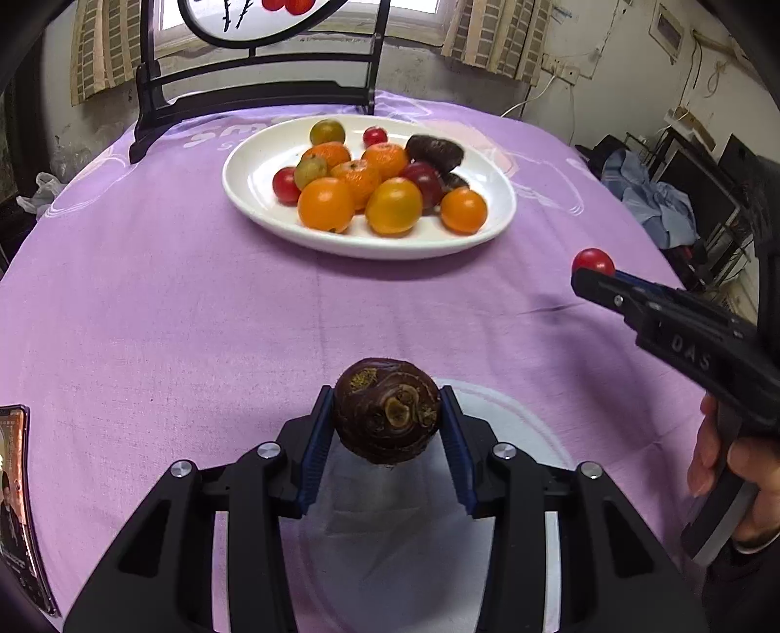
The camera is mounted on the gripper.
**Question:** Please estimate how far the dark brown round fruit at x=385, y=409 lies from the red tomato at x=285, y=190. Give it in mm.
**Answer:** 177 mm

**Question:** Could you tell me the width of the dark brown round fruit at x=385, y=409, in mm?
**Answer:** 39 mm

**Question:** i need the depth for the red tomato at x=285, y=190
Give it in mm.
**Answer:** 199 mm

**Question:** Depth of the dark brown round fruit at x=385, y=409 from the viewer, in mm?
**Answer:** 101 mm

**Question:** Please report the distance between the lens and the round white plate at x=250, y=168. Give it in mm.
**Answer:** 224 mm

